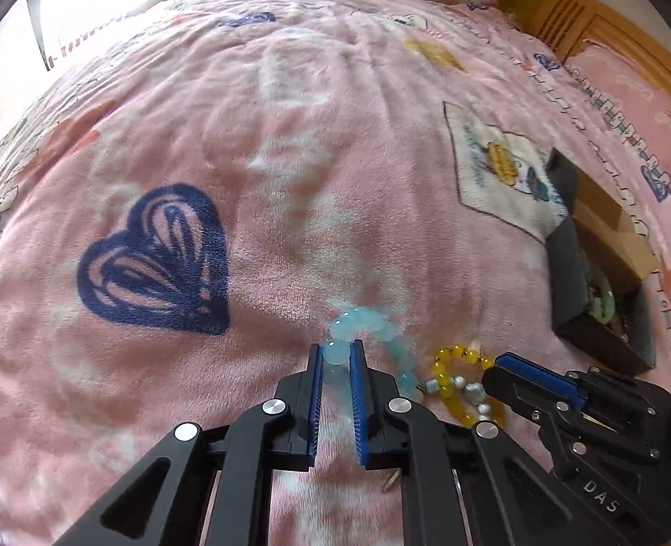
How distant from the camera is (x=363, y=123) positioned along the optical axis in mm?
219

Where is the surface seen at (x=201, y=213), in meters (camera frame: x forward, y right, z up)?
(0.171, -0.089, 0.040)

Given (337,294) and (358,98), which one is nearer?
(337,294)

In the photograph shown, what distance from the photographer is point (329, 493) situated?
0.115 meters

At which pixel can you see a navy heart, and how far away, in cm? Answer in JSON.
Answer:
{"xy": [160, 264], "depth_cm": 15.4}

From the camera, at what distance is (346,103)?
233mm

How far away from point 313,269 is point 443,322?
0.278ft

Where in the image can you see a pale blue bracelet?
(372, 337)

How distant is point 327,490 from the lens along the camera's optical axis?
4.56 inches

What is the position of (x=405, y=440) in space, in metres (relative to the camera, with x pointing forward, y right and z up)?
(0.067, 0.020, -0.046)

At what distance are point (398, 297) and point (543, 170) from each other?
0.261 meters

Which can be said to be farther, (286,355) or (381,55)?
(381,55)

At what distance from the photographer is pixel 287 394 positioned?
86mm

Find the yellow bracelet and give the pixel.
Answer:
(455,379)

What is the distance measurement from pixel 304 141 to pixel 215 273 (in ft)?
0.402

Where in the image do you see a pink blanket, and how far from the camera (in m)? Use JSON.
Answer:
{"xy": [289, 162], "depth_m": 0.194}

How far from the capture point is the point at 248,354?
14.3 centimetres

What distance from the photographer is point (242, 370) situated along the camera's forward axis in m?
0.139

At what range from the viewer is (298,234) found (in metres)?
0.174

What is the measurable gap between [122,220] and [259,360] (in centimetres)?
14.5

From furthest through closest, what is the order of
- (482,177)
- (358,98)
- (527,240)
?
(358,98) → (482,177) → (527,240)
